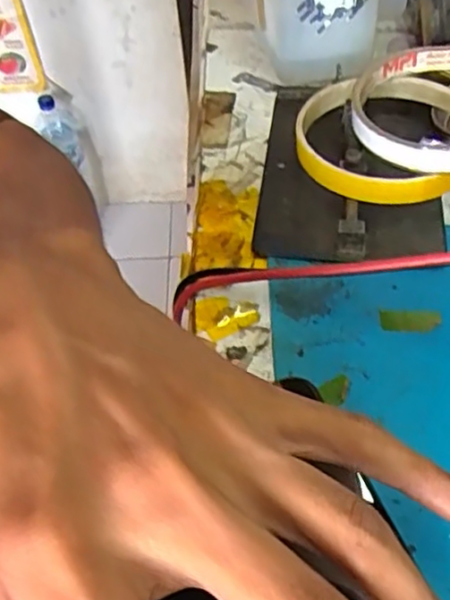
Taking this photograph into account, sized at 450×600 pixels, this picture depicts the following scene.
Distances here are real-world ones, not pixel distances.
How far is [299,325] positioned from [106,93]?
137.6 centimetres

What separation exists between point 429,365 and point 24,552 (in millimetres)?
151

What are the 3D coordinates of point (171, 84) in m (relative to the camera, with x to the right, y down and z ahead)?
(-0.109, -0.466, 1.486)

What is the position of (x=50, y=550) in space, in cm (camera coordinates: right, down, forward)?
(-3.3, 4.7, 12.2)

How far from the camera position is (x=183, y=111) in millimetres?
1510

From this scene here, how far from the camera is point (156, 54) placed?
4.736ft

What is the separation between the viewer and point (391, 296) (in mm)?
245

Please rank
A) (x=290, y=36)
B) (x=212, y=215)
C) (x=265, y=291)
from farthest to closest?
(x=290, y=36) → (x=212, y=215) → (x=265, y=291)

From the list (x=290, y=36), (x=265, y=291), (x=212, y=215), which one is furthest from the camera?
(x=290, y=36)

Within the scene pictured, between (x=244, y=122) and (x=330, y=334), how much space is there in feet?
0.463

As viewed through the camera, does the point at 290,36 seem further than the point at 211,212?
Yes

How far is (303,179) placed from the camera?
28.9 cm

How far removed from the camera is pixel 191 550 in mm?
128

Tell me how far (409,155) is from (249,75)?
12.8 centimetres

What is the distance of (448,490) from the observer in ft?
0.517

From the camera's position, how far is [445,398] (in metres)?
0.213

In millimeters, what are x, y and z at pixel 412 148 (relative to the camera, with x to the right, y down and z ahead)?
(75, -60, 255)

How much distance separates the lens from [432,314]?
23.5 centimetres

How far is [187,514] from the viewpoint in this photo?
0.130 m

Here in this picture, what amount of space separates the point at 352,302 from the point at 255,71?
6.68 inches

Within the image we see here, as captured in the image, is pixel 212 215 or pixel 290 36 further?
pixel 290 36

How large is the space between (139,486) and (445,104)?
0.247 m
